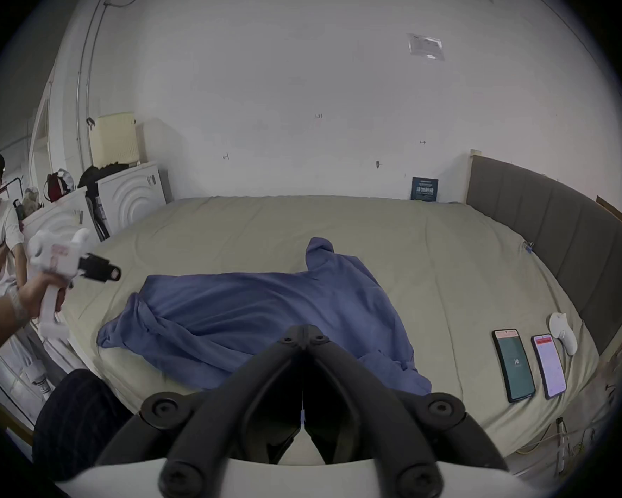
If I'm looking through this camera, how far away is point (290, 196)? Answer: 1102 mm.
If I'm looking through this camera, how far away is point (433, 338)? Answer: 300 mm.
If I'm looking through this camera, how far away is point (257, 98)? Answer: 956 mm.
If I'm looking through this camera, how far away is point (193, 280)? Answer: 418 mm.
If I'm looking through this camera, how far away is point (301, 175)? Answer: 1170 mm.
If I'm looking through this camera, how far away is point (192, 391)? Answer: 220 mm.
